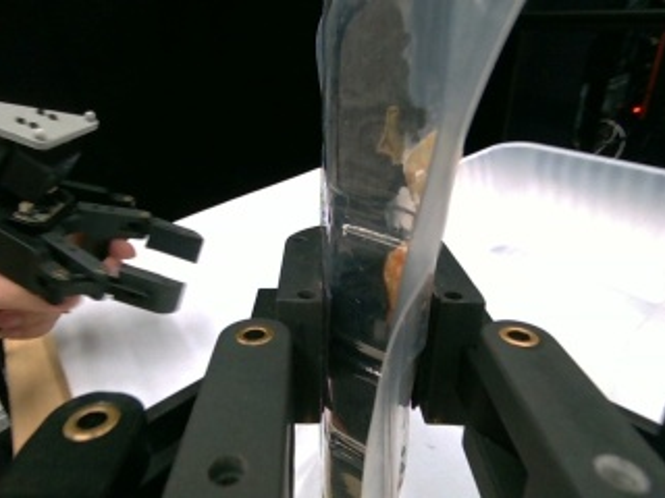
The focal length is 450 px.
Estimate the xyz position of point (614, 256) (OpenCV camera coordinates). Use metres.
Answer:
(0.212, 0.006, 0.344)

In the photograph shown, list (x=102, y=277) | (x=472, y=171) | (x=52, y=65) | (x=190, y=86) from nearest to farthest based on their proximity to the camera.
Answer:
(x=102, y=277)
(x=472, y=171)
(x=52, y=65)
(x=190, y=86)

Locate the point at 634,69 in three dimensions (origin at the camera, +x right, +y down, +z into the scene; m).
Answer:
(1.107, -0.659, 1.671)

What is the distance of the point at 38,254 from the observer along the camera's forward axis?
0.242 metres

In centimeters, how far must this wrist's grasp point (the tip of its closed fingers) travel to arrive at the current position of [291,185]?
48.2

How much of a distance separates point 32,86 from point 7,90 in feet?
0.149

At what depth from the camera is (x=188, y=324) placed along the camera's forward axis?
0.360 metres

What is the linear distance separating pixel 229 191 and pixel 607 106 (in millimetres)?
1428

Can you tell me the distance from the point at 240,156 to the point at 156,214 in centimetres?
27.2

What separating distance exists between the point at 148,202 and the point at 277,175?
37.5 centimetres

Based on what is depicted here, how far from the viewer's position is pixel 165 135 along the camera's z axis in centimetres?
110.1

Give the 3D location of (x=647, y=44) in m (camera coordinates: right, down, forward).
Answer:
(1.130, -0.736, 1.639)

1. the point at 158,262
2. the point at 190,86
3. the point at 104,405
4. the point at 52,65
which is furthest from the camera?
the point at 190,86

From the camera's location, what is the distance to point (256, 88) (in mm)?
1193

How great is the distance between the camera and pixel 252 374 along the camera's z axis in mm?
65

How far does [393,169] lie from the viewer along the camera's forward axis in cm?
7.3

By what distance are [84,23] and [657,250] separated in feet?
3.486

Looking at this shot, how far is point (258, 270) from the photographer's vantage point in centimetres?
41.7

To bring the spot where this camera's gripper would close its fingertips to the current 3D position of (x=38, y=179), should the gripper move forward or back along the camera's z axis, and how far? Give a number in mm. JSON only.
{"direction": "forward", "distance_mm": 143}

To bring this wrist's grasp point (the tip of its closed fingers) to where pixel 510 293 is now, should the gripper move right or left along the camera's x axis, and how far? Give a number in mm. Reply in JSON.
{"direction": "right", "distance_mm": 131}

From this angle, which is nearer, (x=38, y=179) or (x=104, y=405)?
(x=104, y=405)

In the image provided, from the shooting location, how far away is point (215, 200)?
1243mm

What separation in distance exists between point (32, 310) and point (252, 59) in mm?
1024

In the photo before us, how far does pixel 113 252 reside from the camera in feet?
1.054

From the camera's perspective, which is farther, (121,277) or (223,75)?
(223,75)

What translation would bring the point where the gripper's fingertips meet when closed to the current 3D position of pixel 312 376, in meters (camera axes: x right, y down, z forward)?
(-0.010, 0.017, -0.030)

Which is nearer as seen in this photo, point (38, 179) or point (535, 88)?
point (38, 179)
